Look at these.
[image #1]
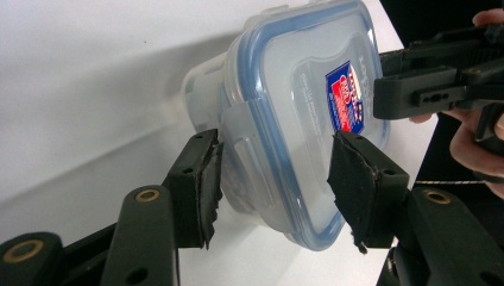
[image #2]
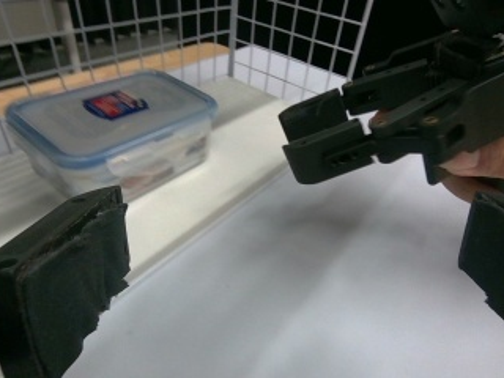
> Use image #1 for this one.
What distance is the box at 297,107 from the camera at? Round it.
0.09 m.
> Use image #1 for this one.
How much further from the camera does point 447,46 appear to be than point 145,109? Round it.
0.05 m.
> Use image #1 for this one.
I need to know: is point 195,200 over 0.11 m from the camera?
Nope.
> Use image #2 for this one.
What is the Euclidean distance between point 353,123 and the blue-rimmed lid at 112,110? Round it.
0.16 m.
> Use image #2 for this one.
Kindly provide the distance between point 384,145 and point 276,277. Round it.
0.11 m.
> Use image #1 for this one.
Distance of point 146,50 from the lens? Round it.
0.13 m.
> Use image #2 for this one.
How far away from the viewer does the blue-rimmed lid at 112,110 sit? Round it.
0.24 m.
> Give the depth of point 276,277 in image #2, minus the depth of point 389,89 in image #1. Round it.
0.09 m.
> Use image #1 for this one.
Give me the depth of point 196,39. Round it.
0.15 m.
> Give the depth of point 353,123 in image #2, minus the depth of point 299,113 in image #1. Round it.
0.07 m.
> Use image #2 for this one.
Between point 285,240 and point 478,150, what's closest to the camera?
Point 478,150.
